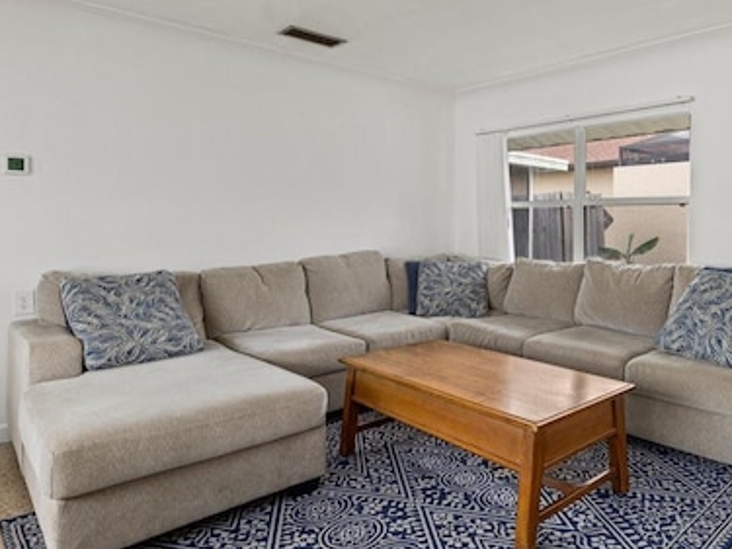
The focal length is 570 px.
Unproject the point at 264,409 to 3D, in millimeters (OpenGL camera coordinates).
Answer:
(-372, -513, -2357)

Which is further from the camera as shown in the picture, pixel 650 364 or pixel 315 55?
pixel 315 55

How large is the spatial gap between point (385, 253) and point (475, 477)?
243 centimetres

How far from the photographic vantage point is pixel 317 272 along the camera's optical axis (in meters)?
4.10

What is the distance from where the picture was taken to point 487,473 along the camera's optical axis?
2608 millimetres

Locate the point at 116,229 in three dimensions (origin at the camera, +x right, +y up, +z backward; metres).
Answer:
(-1.40, 0.27, -3.57)

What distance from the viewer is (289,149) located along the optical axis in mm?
4181

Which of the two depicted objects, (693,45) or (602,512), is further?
(693,45)

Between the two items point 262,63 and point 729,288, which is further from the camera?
point 262,63

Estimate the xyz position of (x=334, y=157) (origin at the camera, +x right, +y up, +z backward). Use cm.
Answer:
(-22, 90, -440)

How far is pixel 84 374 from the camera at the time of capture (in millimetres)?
2790

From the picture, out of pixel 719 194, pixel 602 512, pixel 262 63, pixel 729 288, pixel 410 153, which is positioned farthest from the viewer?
pixel 410 153

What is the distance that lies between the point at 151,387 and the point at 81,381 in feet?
1.14

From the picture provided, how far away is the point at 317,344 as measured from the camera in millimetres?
3320

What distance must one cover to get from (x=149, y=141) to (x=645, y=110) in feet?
10.4

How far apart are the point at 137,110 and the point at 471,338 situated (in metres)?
2.45

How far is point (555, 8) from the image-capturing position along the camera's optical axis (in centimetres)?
293

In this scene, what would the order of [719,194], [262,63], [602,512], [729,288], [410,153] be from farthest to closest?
[410,153] > [262,63] > [719,194] > [729,288] > [602,512]

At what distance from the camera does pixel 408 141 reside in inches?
189

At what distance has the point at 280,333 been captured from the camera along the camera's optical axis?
11.9 feet

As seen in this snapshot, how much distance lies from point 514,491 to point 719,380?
3.46 ft

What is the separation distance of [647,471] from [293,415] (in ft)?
5.31

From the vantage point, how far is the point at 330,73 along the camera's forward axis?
14.2 ft
